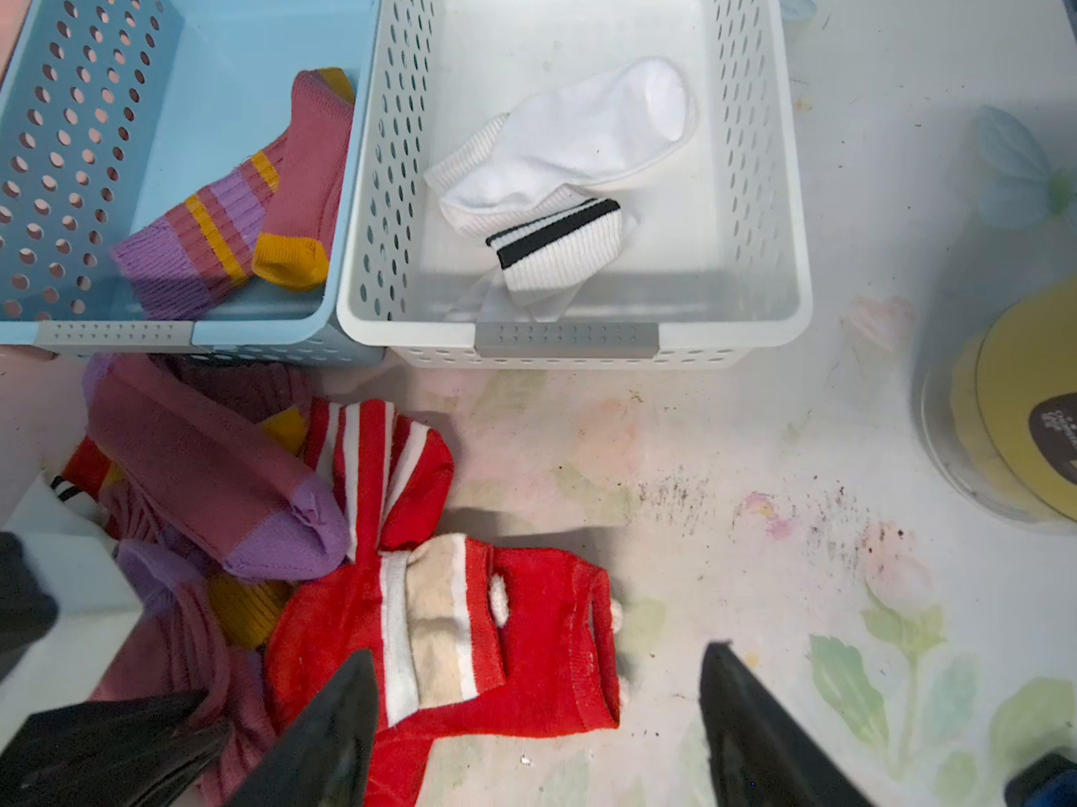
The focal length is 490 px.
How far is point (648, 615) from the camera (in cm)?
26.4
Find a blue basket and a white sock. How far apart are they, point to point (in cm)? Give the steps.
Blue basket: pixel (168, 40), depth: about 37.2 cm
White sock: pixel (585, 133), depth: about 32.8 cm
Offset across the image: about 32.4 cm
Depth offset = 37.2 - 32.8 = 4.4 cm
Straight-line distance = sqrt(offset across the image^2 + depth offset^2) = sqrt(32.4^2 + 4.4^2) = 32.7 cm
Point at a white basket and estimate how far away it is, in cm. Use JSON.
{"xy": [513, 16], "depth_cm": 36.4}
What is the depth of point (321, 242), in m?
0.31
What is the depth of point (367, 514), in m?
0.26
